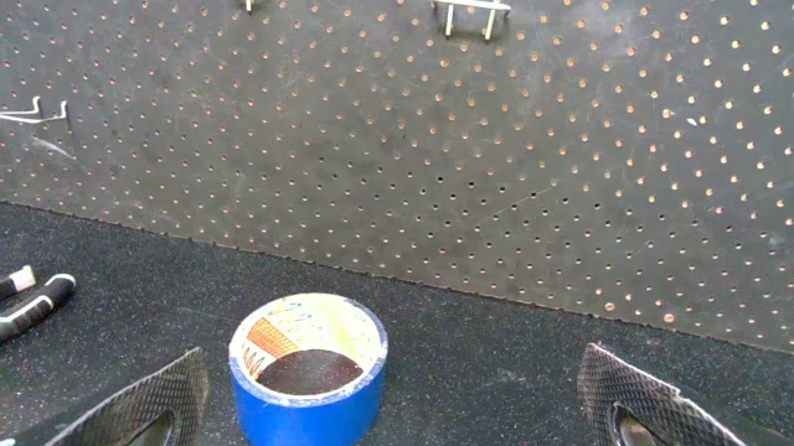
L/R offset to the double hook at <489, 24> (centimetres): 6 right
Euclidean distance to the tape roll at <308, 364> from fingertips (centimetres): 20
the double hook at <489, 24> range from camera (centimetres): 28
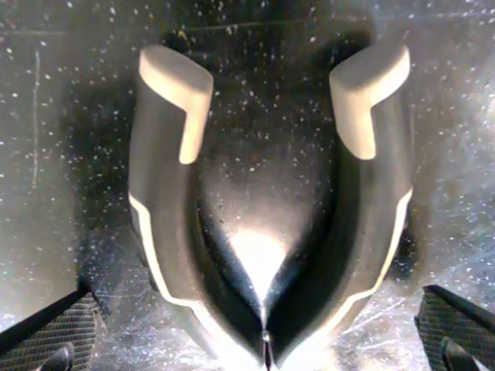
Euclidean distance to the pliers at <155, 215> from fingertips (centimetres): 5
